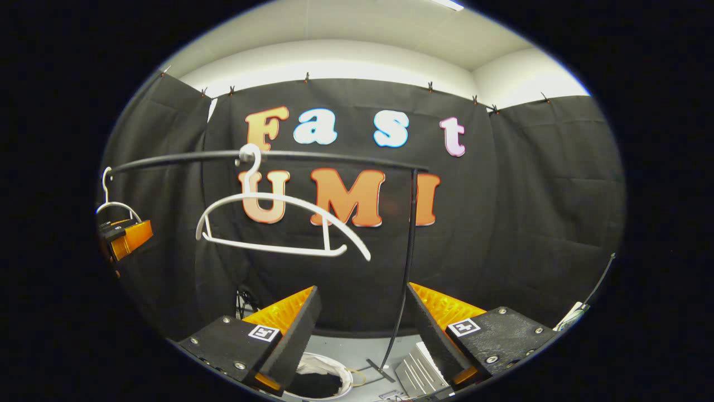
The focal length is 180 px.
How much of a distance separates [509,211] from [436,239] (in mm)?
693

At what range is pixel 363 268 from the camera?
3.118 ft

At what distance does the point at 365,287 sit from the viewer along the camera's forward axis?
97.7 centimetres

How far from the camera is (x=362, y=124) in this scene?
0.88m

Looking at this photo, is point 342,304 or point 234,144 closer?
point 234,144

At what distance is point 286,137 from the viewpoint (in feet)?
2.79

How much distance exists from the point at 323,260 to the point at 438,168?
87.6 cm

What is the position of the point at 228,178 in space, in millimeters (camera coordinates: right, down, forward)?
(-758, -174, 830)

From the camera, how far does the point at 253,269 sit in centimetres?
95.1

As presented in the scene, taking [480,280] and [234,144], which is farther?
[480,280]

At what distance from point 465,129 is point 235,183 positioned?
4.887 ft

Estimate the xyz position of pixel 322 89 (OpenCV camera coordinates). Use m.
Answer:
(-0.221, -0.789, 0.846)

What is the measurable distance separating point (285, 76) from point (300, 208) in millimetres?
1015

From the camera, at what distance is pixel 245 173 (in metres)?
0.84

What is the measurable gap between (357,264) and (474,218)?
803 mm

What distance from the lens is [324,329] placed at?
106.6cm

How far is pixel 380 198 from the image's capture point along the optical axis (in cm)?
90.8

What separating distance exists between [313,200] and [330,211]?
0.11 meters

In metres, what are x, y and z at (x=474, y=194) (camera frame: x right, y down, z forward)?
(0.737, -0.076, 0.958)

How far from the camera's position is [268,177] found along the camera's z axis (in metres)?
0.85
